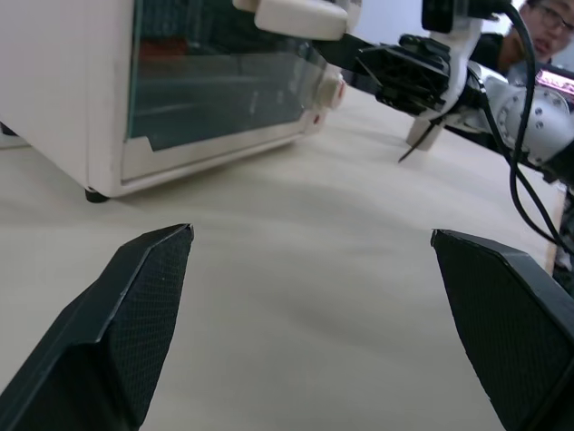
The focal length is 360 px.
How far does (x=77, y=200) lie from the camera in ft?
0.916

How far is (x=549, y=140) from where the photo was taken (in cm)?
29.8

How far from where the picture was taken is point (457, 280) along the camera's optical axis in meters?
0.089

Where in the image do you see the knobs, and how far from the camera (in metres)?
[331, 88], 0.428 metres

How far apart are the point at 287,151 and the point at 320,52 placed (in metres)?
0.158

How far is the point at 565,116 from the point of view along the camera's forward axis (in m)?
0.296

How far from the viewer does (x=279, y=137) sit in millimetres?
410

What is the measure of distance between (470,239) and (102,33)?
0.217 m

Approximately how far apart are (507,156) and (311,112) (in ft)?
0.727

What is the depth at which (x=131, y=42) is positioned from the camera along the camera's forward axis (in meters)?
0.206

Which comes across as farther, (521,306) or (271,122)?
(271,122)

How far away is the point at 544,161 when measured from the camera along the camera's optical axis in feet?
1.012

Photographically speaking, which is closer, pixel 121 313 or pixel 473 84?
pixel 121 313

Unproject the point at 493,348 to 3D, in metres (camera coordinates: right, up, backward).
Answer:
(0.043, -0.028, -0.073)

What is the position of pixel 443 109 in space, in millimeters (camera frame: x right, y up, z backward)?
(133, 90, -301)

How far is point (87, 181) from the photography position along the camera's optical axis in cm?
26.4

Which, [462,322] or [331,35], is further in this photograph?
[331,35]

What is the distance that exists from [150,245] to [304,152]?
15.50 inches
